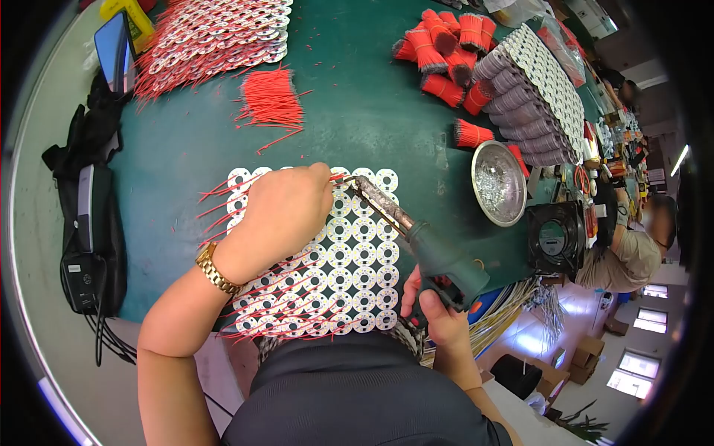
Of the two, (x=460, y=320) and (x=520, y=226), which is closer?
(x=460, y=320)

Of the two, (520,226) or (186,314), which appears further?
(520,226)

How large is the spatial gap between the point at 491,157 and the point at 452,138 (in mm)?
77

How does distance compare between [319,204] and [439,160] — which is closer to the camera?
[319,204]

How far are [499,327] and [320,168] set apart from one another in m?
1.156

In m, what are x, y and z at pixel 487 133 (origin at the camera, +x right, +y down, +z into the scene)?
(0.216, -0.127, 0.287)

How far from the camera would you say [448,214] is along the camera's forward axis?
30.4cm

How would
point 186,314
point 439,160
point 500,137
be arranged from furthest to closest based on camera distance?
point 500,137 → point 439,160 → point 186,314

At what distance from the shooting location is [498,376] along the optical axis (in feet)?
3.522

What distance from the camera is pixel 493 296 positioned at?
2.982ft

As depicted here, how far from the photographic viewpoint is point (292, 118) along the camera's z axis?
26.7 centimetres

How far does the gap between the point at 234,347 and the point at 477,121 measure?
1255 millimetres

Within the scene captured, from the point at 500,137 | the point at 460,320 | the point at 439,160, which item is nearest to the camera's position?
the point at 460,320

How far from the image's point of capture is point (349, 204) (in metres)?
0.279

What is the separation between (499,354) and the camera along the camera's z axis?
121.8cm

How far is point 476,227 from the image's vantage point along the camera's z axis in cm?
31.4

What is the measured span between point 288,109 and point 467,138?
0.833ft

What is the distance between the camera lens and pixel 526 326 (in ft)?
4.268

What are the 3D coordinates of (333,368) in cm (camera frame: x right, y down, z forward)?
(-1.6, 17.9, 22.6)

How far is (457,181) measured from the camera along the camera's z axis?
308 millimetres

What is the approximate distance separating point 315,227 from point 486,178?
0.932ft

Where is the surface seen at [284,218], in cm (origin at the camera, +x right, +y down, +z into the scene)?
(-5.4, 0.2, 19.4)

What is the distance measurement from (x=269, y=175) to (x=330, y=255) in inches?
4.71
